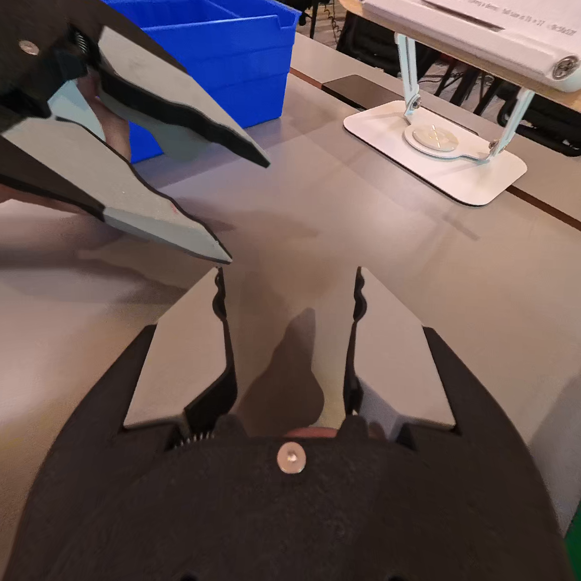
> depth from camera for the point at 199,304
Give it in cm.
Somewhere near 10.0 cm.
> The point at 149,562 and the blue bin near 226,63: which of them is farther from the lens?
The blue bin near 226,63 is deeper.
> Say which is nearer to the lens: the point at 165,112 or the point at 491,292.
The point at 165,112 is closer to the camera.
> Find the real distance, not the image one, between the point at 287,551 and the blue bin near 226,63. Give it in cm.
Close to 35.3 cm.
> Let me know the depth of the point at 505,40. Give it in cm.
I'd estimate 17.8 cm.
